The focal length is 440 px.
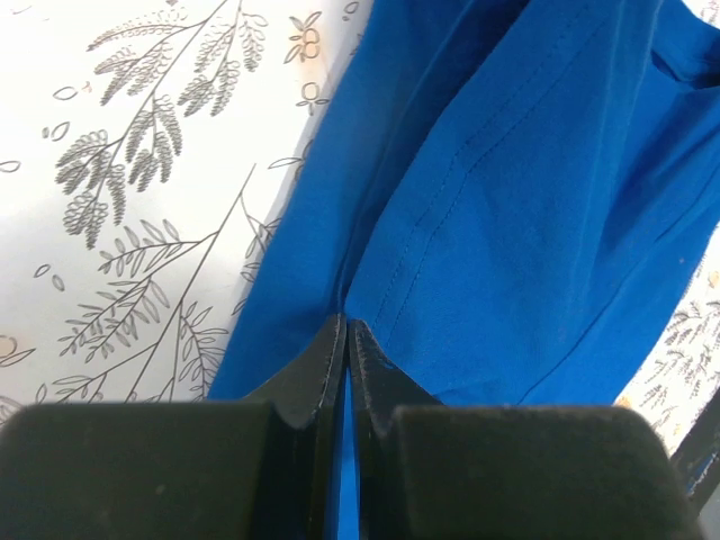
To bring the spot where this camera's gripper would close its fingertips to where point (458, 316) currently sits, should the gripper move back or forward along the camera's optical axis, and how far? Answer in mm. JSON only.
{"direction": "forward", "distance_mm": 34}

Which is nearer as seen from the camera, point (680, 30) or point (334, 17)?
point (334, 17)

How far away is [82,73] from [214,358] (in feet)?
0.319

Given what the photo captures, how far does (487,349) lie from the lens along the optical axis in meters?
0.196

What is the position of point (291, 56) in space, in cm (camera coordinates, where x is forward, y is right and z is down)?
(14.2, -1.9, -7.0)

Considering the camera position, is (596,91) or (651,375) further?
(651,375)

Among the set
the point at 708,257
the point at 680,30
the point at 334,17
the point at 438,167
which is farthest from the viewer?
the point at 708,257

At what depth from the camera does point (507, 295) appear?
0.614 ft

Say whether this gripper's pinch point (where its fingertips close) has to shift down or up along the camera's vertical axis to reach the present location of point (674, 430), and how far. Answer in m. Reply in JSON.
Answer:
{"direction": "down", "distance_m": 0.108}

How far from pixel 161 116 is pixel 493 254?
0.130 meters

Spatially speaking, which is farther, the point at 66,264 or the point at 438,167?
the point at 438,167

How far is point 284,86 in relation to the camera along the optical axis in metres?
0.143

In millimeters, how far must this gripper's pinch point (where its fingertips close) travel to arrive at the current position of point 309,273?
24

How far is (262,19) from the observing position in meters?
0.135

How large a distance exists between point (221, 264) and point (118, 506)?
4.98 inches

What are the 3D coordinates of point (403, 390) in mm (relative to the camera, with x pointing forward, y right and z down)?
(85, 10, 22)

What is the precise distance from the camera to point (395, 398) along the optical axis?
0.081m

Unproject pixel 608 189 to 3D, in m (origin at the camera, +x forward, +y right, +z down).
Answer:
(0.196, 0.115, -0.038)

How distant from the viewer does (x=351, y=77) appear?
0.486 feet

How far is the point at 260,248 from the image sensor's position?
155mm

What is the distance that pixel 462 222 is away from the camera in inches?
6.74

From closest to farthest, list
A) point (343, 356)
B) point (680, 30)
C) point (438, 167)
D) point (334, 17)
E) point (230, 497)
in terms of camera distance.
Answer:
point (230, 497)
point (343, 356)
point (334, 17)
point (438, 167)
point (680, 30)

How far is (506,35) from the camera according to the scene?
15.9cm

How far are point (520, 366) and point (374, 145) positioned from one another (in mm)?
124

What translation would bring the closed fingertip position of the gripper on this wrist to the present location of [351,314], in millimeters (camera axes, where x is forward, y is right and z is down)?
(19, 2, -3)

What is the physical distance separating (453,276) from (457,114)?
0.062 metres

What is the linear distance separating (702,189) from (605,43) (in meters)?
0.104
